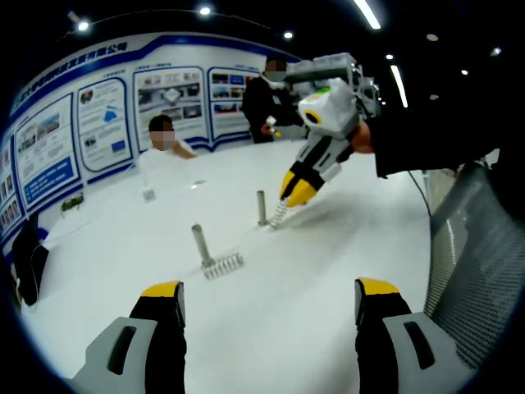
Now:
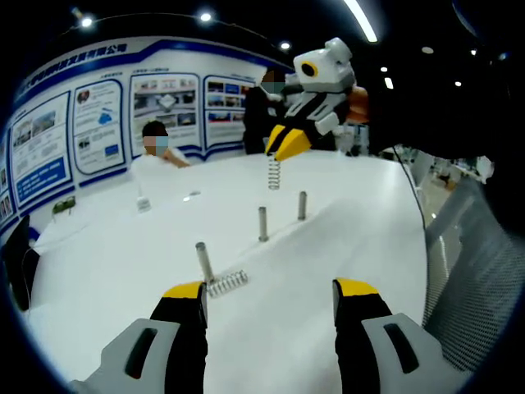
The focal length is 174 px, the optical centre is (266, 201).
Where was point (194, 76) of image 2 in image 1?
[198, 69]
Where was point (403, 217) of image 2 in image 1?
[407, 204]
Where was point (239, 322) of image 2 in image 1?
[232, 304]
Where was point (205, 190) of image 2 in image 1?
[210, 178]
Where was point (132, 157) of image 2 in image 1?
[139, 151]
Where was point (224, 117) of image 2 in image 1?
[230, 108]
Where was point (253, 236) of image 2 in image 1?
[253, 220]
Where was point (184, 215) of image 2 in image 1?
[188, 203]
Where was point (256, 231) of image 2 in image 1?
[255, 215]
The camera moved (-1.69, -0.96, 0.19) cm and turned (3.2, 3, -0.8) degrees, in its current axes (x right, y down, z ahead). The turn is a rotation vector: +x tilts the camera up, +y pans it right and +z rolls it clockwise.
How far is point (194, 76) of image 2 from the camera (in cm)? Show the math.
Match in image 1: (198, 69)
Lens distortion: too large to triangulate
Depth by eye ~ 172.0 cm
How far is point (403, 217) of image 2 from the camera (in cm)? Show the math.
Match in image 1: (407, 204)
Lens distortion: too large to triangulate
Depth by eye ~ 33.0 cm
